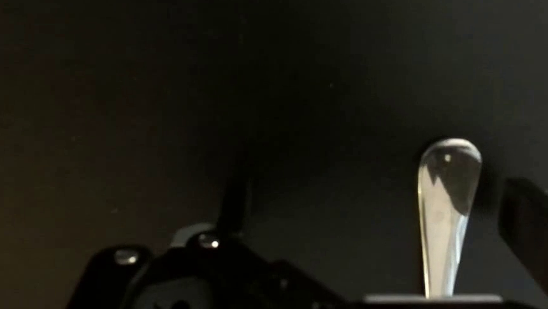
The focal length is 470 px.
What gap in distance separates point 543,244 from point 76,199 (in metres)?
0.150

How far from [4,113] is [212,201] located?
73 millimetres

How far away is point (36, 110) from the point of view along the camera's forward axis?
15.6 centimetres

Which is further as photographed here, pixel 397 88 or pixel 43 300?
pixel 43 300

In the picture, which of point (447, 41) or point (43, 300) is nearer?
point (447, 41)

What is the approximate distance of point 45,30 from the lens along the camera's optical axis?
0.491 ft

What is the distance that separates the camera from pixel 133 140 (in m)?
0.159

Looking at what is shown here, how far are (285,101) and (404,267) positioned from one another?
7.7 centimetres

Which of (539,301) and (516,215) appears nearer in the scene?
(516,215)

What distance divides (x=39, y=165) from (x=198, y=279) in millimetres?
84

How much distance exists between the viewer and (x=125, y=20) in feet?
0.488

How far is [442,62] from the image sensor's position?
15.3 centimetres

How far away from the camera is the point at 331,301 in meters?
0.087

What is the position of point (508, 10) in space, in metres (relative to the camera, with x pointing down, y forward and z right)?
(-0.047, 0.149, 0.076)

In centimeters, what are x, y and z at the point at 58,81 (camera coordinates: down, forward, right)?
(-2.4, 15.4, -6.9)

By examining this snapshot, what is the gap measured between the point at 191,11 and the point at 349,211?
0.086 metres

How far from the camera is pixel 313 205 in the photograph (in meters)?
0.167

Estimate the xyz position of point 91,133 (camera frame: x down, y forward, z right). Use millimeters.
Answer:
(-7, 159, -61)

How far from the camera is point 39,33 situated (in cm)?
15.0

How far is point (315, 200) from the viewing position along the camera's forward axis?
16.6 centimetres

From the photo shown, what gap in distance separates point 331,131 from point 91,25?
84mm
